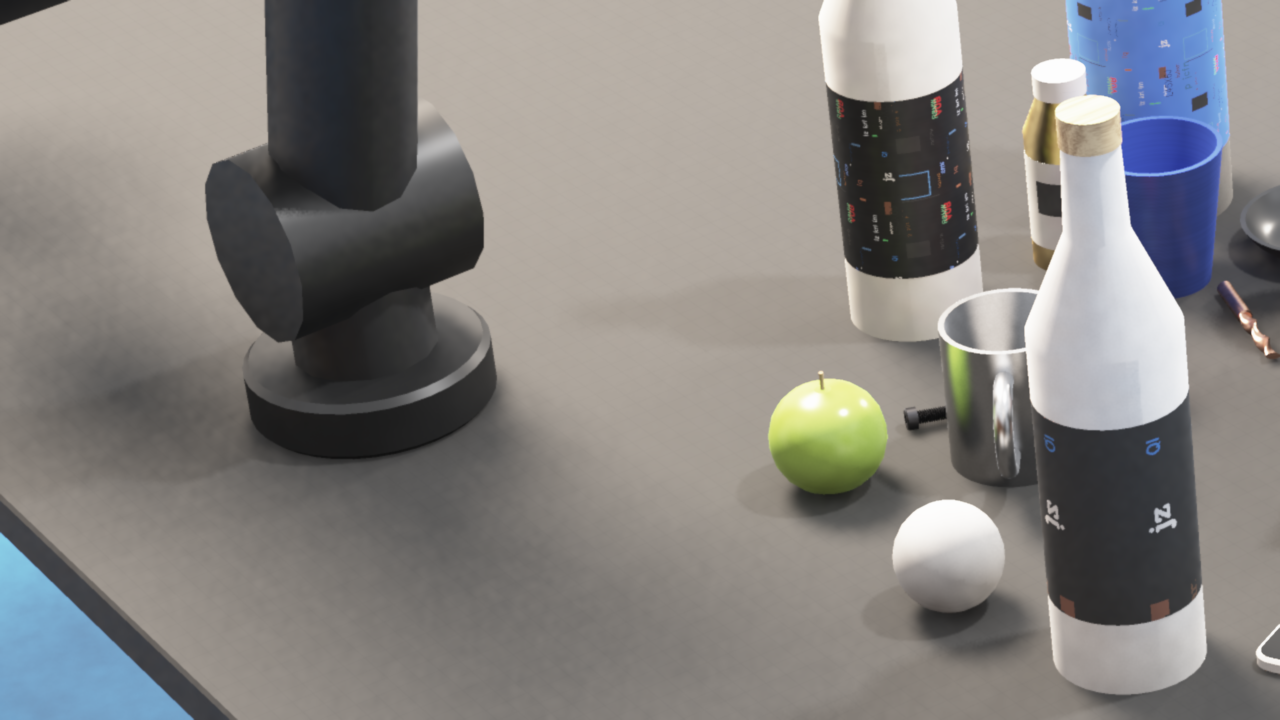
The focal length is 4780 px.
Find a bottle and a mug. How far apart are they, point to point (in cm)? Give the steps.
Bottle: at (1112, 434), depth: about 227.1 cm
Mug: at (989, 387), depth: about 250.1 cm
Gap across the image: about 4.7 cm
Depth gap = 250.1 - 227.1 = 23.0 cm
Straight-line distance = sqrt(gap across the image^2 + depth gap^2) = sqrt(4.7^2 + 23.0^2) = 23.5 cm
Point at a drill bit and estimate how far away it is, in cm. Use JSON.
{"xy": [1245, 318], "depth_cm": 264.5}
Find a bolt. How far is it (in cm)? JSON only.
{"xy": [923, 416], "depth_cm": 258.9}
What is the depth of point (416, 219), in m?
2.601
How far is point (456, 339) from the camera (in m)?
2.670
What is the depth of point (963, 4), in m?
3.062
